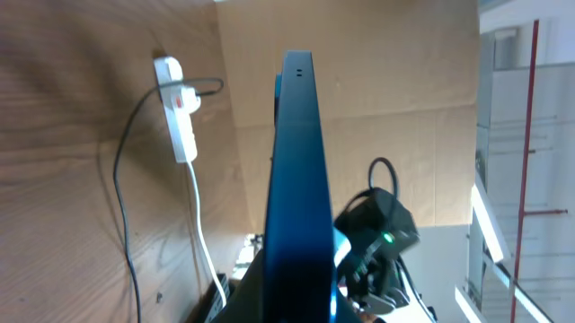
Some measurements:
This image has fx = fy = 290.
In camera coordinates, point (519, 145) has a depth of 271.7 centimeters.
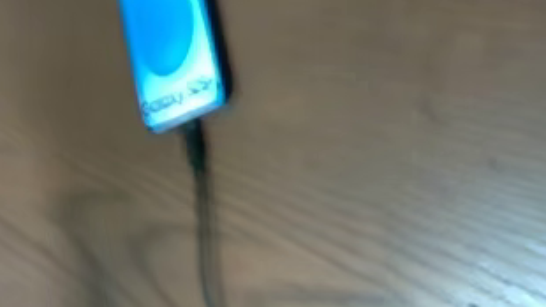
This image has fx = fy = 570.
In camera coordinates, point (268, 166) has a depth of 32.2 centimeters.
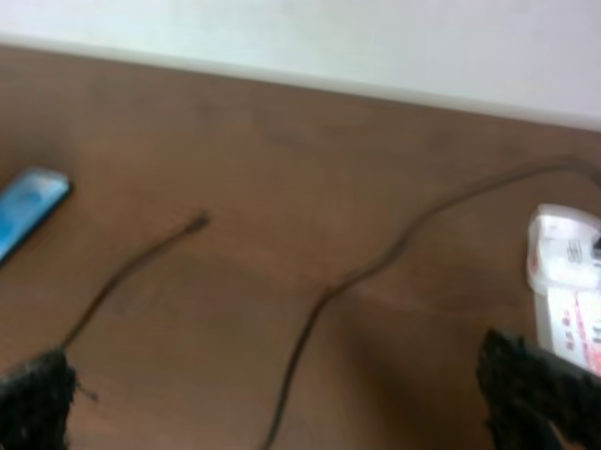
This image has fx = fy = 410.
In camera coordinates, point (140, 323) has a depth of 37.3 centimeters.
